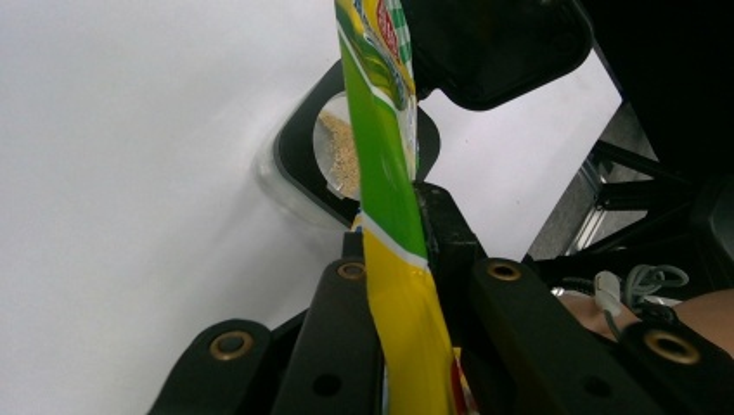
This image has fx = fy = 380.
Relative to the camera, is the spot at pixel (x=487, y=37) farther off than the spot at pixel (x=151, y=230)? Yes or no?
No
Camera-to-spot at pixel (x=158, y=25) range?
Maybe 22.1 centimeters.
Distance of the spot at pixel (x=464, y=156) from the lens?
The spot at pixel (x=464, y=156) sits about 31.7 centimeters away.
